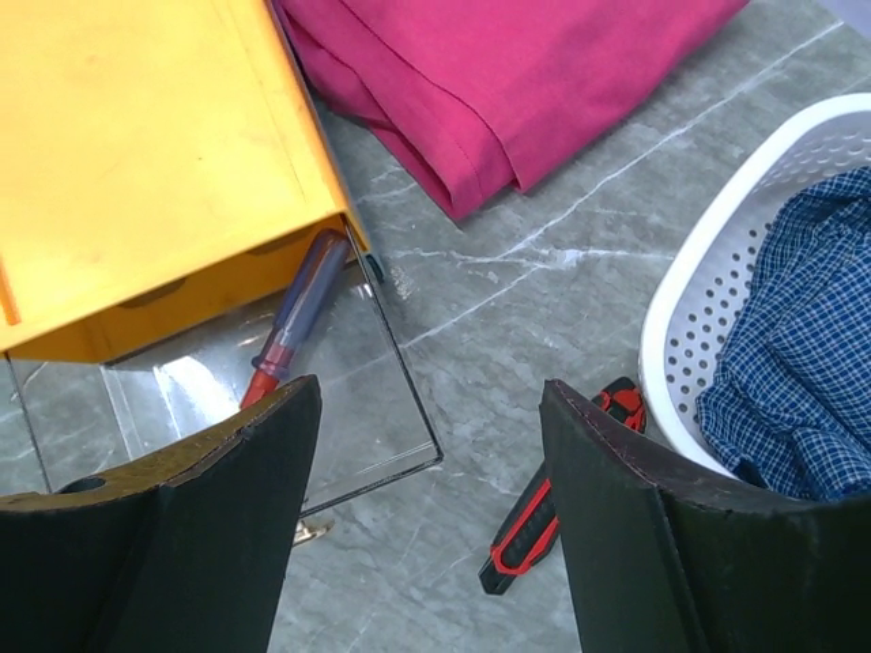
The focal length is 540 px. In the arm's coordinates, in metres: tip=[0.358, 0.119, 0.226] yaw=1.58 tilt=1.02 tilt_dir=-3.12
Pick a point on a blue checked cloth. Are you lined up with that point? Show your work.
Blue checked cloth: at (803, 342)
Spot straight below the gripper: (444, 398)
Gap right in the picture ≈ 0.211 m
Gap up in the picture ≈ 0.033 m
Picture right, in the arm's axes = (cos(yaw), sin(yaw)) = (cos(1.58), sin(1.58)) = (-0.009, 1.000)
Picture up, in the arm's axes = (-sin(yaw), cos(yaw)) = (-1.000, -0.009)
Move = gap right × picture right + gap up × picture up = 0.211 × (-0.009, 1.000) + 0.033 × (-1.000, -0.009) = (-0.035, 0.211) m
New position = tip + move = (0.358, 0.119) + (-0.035, 0.211) = (0.323, 0.330) m
Distance to move = √((-0.035)² + 0.211²) = 0.214 m
Lined up (within 0.02 m)? 0.214 ≥ 0.02, so no
